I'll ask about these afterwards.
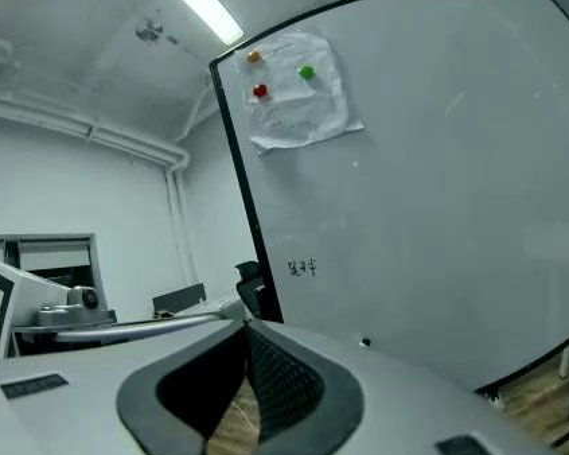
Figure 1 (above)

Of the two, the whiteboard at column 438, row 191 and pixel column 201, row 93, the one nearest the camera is the whiteboard at column 438, row 191.
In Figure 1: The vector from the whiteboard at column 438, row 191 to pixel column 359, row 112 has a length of 8 inches.
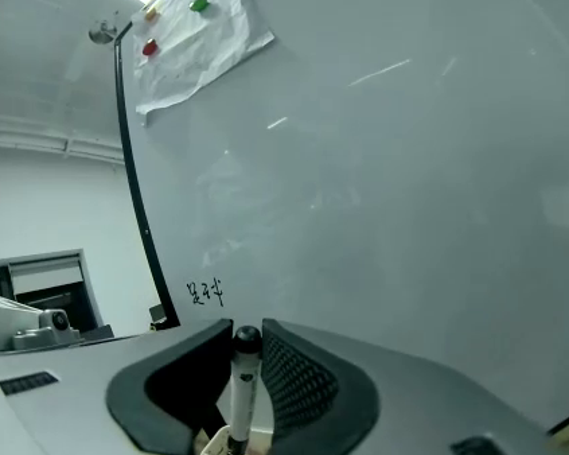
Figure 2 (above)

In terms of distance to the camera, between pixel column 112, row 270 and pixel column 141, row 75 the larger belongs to pixel column 112, row 270.
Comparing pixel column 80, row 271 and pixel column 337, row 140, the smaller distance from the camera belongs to pixel column 337, row 140.
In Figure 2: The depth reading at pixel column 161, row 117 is 8 inches.
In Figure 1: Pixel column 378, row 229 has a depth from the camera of 13 inches.
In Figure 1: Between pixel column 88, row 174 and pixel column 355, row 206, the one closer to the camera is pixel column 355, row 206.
